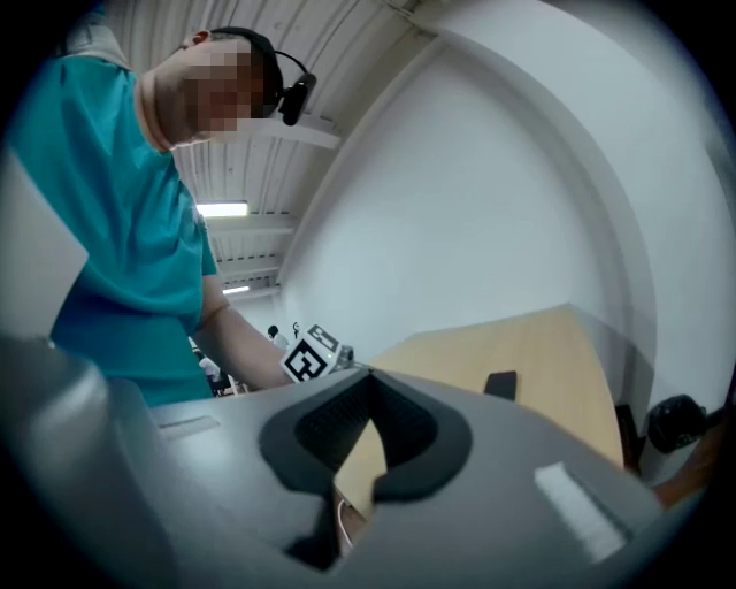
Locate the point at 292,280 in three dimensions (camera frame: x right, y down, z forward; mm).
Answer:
(-1586, -194, 3415)

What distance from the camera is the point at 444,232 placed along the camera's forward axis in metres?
0.99

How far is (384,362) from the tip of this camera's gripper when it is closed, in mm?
786

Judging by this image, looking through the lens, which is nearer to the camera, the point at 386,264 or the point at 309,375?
the point at 309,375

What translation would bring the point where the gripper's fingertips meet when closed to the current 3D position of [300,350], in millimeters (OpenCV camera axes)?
(-84, 28, 109)

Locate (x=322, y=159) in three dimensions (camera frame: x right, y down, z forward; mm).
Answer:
(-516, -1437, 1620)

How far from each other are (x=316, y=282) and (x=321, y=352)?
2400 mm

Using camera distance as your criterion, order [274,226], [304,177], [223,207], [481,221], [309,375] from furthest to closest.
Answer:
[274,226] → [304,177] → [223,207] → [481,221] → [309,375]

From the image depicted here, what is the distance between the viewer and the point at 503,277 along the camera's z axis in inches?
30.37

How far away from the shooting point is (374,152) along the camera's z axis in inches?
48.90

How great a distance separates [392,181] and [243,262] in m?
3.71

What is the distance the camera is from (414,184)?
41.69 inches

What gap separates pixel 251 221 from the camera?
217.5 centimetres

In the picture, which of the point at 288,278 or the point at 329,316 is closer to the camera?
the point at 329,316

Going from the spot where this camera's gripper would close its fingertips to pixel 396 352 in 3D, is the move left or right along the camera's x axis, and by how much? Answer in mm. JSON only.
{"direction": "right", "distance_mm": 158}

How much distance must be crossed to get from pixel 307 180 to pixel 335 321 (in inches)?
75.68

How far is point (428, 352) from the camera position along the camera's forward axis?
756mm

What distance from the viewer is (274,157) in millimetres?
1481

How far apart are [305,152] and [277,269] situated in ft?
10.26

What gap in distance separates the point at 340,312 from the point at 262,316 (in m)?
3.46

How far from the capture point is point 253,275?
4.24 metres

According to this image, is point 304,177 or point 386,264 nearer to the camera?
point 386,264

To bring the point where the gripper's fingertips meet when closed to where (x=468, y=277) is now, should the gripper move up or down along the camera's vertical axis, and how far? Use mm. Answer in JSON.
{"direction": "up", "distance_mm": 121}

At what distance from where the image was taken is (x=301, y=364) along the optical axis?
21.1cm

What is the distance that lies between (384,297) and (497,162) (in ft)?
4.03

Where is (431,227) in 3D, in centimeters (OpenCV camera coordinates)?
(40.0, -39.9, 104.3)

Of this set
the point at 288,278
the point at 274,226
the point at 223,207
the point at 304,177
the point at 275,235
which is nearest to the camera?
the point at 223,207
